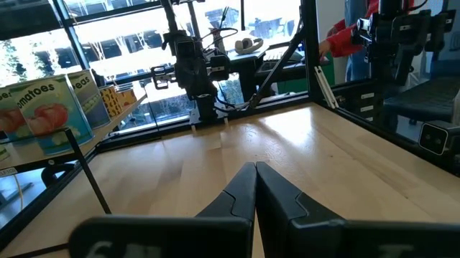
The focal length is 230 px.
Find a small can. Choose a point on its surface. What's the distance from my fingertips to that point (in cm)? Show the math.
Where the fingertips would meet: pixel (253, 172), depth ≈ 11.0 cm
Small can: pixel (108, 92), depth ≈ 46.4 cm
Forward = object depth − fingertip depth = 46.4 − 11.0 = 35.4 cm
Right of the fingertips ≈ -25.9 cm
Down from the fingertips ≈ -9.8 cm
Distance = √(forward² + right² + down²) = √(35.4² + (-25.9)² + (-9.8)²) = 44.9 cm
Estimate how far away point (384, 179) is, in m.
0.350
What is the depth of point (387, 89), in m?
0.778
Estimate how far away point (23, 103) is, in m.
0.290
